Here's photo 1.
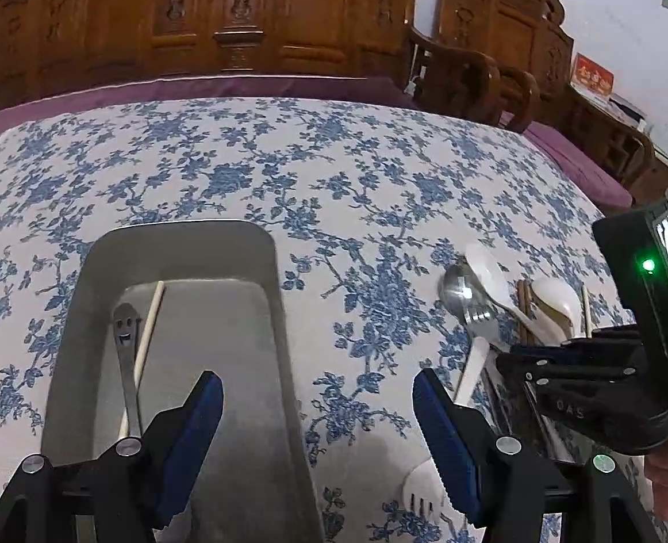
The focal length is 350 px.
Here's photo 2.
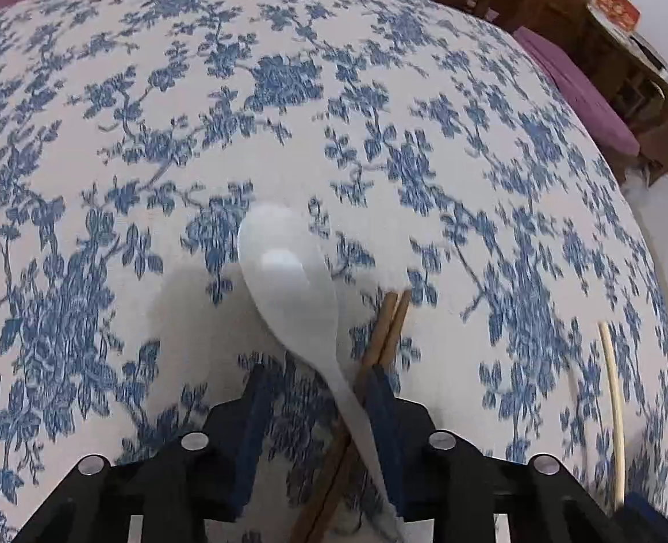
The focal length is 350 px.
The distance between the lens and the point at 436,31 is 0.315 m.
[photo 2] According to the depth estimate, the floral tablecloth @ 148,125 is 0.163 m from the camera.
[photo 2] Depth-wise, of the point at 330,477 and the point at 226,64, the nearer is the point at 330,477.
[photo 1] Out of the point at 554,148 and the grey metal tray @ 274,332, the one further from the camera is the point at 554,148.
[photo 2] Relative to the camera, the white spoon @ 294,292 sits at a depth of 0.132 m.
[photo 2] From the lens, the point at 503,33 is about 0.410 m away.
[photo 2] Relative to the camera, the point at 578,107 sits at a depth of 0.604 m.
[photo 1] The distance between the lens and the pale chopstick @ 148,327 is 0.207 m.
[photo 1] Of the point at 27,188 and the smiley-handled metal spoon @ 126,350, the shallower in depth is the smiley-handled metal spoon @ 126,350.
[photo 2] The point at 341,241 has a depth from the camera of 0.161 m.
